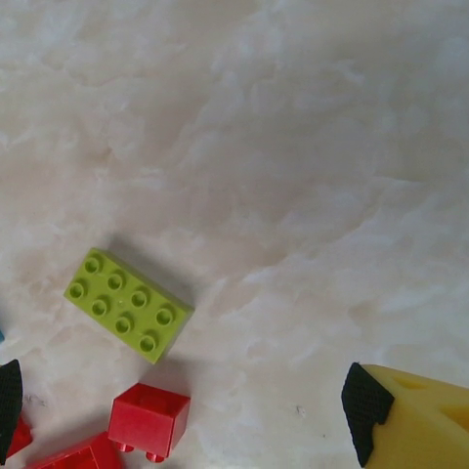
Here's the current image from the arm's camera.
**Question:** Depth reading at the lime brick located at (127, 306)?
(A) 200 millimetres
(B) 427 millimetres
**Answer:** A

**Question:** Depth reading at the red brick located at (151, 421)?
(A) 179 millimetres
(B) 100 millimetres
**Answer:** A

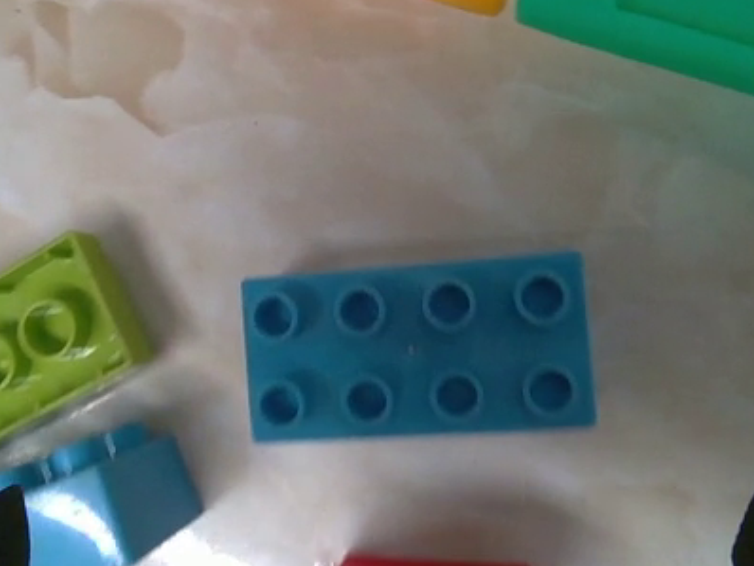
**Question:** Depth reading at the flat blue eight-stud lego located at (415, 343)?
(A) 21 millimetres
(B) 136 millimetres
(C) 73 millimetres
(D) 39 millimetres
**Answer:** B

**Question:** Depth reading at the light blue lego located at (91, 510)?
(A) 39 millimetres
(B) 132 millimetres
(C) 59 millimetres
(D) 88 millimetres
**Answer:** B

